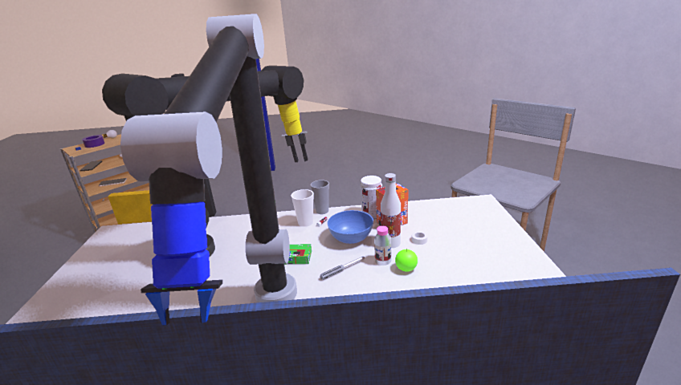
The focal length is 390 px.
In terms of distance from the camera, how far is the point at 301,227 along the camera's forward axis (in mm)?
1329

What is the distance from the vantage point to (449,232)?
1.243 meters

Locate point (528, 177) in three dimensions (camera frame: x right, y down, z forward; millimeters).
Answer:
(1033, -81, 2120)

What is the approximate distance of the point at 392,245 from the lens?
117.8 cm

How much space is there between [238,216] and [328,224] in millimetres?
389

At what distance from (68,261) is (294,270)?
0.740 m

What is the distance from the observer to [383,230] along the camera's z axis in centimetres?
107.4

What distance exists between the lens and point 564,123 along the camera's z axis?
1942 mm

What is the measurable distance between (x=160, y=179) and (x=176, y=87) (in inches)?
26.02

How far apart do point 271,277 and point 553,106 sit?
5.665ft

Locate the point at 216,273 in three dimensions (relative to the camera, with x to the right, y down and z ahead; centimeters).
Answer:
(-36.1, 23.7, 112.4)

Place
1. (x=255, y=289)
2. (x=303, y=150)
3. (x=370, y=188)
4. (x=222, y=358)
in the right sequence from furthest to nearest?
(x=303, y=150) > (x=370, y=188) > (x=255, y=289) > (x=222, y=358)

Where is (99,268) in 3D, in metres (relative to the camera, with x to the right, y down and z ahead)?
(-0.738, 0.233, 1.187)

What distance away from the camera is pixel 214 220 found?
1409 mm

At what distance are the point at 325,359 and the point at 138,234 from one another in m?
0.935

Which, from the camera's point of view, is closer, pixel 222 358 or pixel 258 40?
pixel 222 358

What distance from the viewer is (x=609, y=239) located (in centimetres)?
233.6

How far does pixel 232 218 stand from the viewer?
1416mm

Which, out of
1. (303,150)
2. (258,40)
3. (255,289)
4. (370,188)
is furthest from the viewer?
(303,150)

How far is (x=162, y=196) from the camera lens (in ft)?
1.517

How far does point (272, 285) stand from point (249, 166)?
31.7 cm
